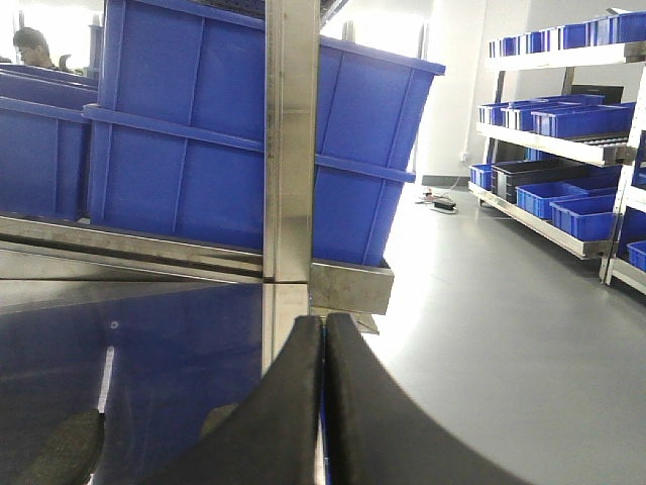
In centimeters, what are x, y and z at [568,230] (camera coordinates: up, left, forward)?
(-2.3, -149.7, 303.9)

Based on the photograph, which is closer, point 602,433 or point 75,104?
point 75,104

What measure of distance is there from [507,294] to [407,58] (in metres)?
2.314

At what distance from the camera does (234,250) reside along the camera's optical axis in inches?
27.41

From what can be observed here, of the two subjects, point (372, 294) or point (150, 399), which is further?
point (372, 294)

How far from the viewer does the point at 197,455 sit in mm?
65

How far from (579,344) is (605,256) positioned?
3.031 feet

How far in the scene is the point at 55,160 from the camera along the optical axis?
729mm

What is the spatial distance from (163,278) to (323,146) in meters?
0.284

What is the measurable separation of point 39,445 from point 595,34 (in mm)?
3118

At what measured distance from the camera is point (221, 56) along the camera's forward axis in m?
0.667

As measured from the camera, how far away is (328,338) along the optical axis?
10.2 centimetres

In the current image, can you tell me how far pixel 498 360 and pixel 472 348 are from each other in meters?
0.118

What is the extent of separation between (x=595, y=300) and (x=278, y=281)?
8.357ft

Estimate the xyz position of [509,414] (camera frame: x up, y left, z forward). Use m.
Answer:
(-0.654, -0.653, 1.749)

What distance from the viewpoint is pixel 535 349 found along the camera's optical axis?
2.179 meters

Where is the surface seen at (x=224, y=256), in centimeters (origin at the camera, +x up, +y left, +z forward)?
(-4.1, 13.5, 69.7)

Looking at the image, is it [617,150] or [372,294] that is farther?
[617,150]

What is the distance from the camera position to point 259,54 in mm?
668

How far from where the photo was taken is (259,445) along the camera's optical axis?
0.067 metres

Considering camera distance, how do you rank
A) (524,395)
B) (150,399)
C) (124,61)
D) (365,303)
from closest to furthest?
(150,399), (124,61), (365,303), (524,395)

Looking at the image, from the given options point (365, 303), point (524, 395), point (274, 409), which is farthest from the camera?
point (524, 395)

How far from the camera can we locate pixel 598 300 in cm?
268.4
